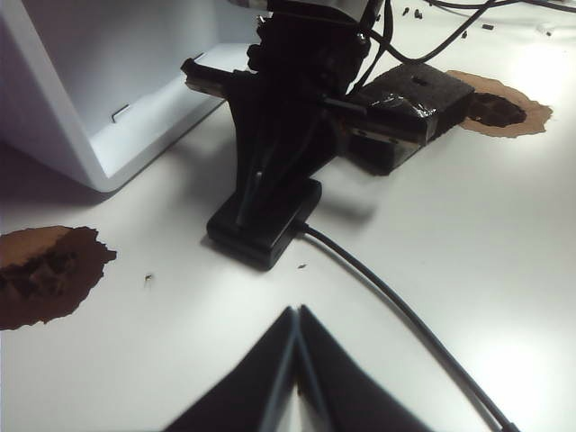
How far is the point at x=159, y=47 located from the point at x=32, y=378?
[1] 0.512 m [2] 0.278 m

[2]

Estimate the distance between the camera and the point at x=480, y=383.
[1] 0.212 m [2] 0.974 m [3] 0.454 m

[1]

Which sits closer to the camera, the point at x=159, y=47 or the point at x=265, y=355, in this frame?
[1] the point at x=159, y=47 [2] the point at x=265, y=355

[2]

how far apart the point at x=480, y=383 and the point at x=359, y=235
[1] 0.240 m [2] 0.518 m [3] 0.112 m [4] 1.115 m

[3]

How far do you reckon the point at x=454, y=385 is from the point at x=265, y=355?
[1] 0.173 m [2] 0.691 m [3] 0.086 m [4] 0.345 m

[1]

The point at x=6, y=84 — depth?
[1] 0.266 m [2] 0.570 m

[1]

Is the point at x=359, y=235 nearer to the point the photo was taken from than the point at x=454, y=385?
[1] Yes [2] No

[2]

